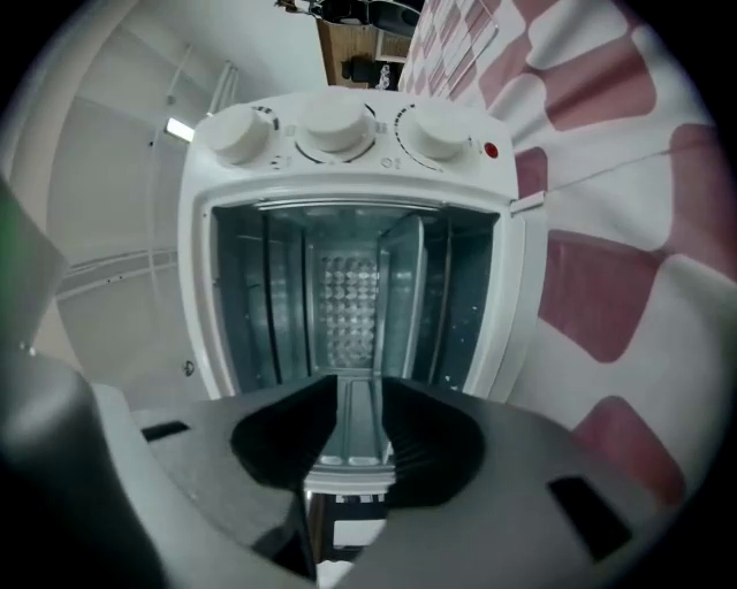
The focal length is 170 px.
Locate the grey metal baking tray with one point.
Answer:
(350, 418)

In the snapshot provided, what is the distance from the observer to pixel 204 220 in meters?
0.13
